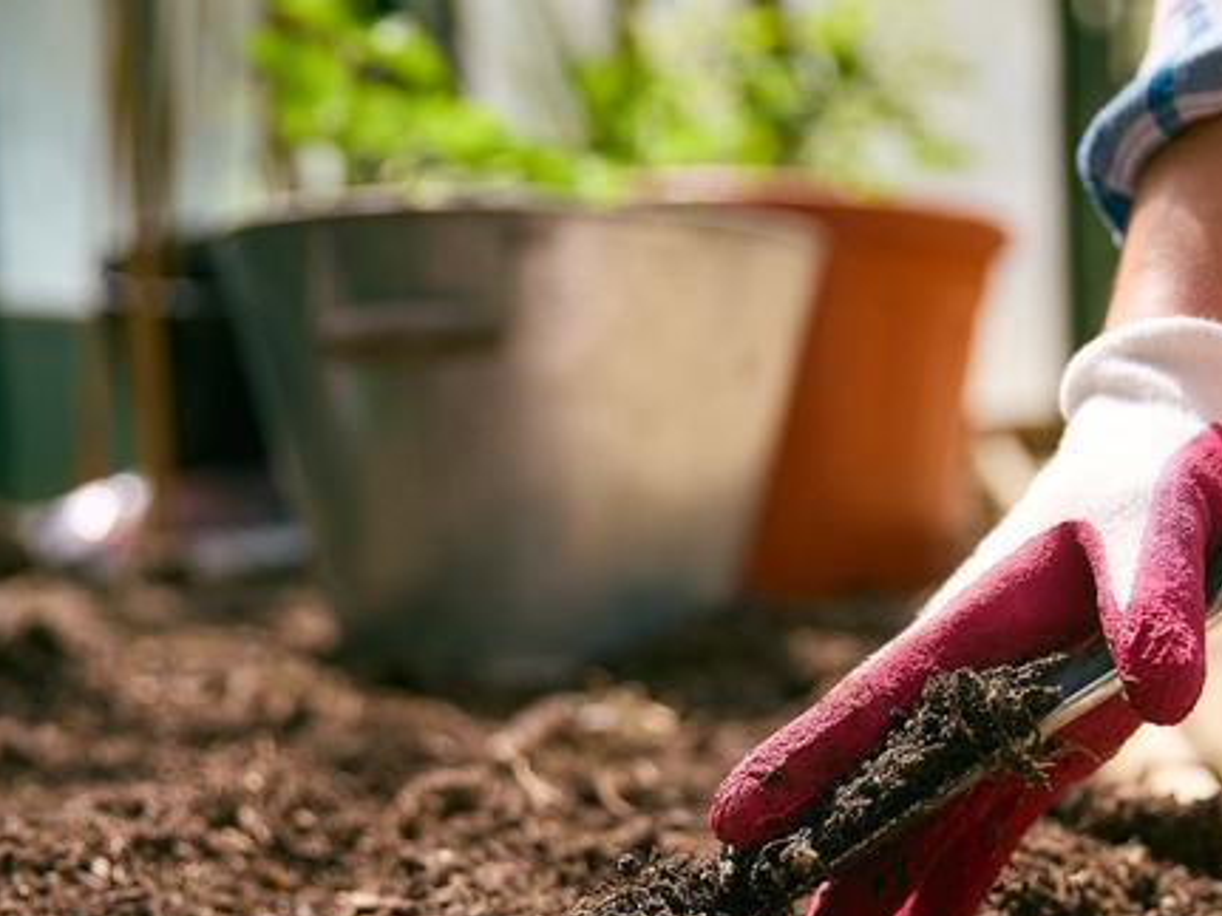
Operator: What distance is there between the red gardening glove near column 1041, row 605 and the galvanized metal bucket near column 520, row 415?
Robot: 61.7cm
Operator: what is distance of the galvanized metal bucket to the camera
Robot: 117.1cm
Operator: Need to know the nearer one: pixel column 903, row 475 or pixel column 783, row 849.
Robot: Pixel column 783, row 849
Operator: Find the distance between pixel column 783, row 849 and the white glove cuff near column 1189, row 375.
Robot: 18.6cm
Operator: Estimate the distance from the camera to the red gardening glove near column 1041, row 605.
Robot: 61.3cm
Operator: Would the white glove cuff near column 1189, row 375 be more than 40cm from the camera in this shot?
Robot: Yes
